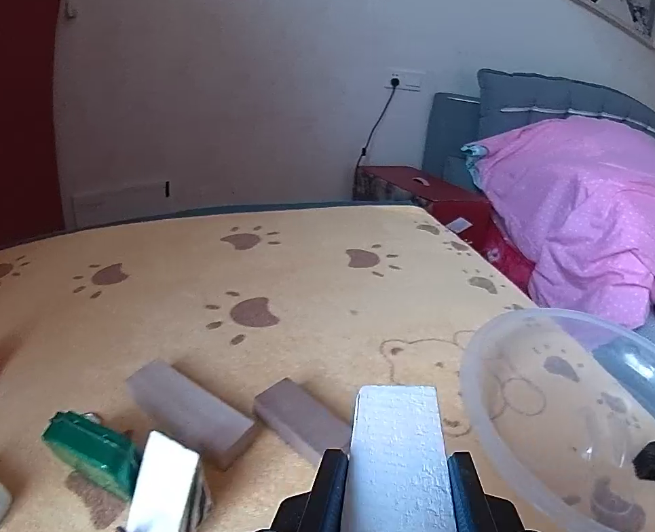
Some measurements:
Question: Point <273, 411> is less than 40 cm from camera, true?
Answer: Yep

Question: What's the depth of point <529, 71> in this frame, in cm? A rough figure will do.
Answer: Approx. 179 cm

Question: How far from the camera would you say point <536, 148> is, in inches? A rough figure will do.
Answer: Approx. 58 in

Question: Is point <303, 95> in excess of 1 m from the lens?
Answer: Yep

